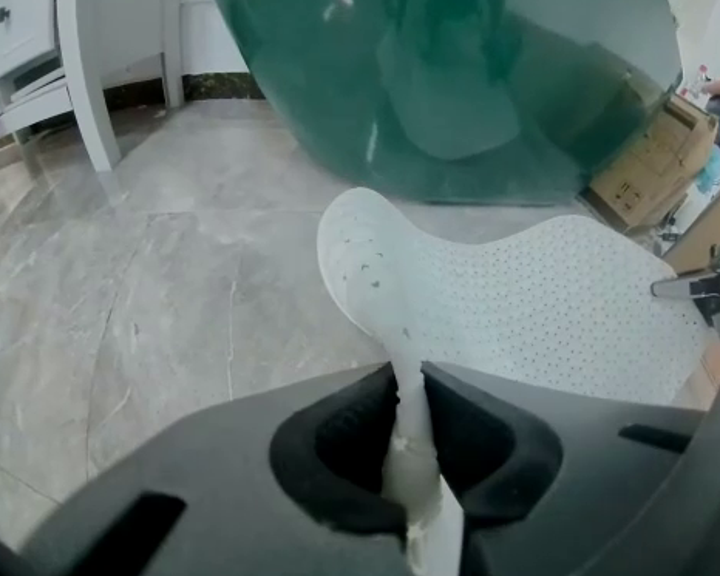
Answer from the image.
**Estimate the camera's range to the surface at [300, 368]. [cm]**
about 23.8 cm

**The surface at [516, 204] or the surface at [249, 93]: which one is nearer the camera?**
the surface at [516, 204]

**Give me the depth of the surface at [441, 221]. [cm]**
about 39.1 cm

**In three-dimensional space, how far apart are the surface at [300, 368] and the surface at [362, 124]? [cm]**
about 31.3 cm

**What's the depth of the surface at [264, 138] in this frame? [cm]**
about 46.9 cm

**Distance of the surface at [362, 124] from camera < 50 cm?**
yes

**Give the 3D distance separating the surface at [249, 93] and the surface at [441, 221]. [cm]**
about 74.6 cm

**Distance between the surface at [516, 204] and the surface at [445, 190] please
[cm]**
about 24.2 cm

